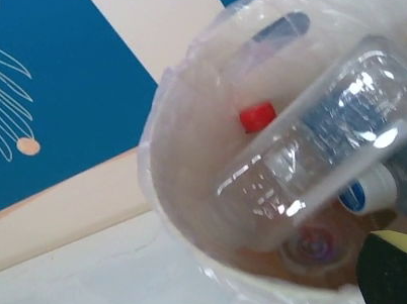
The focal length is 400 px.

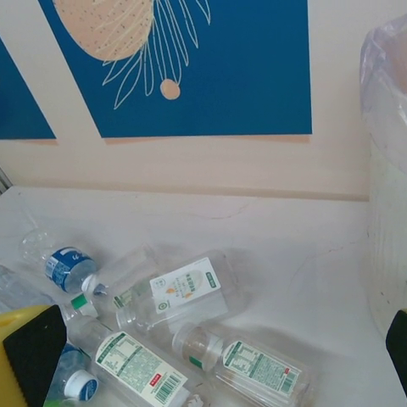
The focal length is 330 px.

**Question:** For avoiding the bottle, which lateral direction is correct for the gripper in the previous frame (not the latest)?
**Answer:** Left

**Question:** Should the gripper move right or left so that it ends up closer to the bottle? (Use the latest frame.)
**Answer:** Right

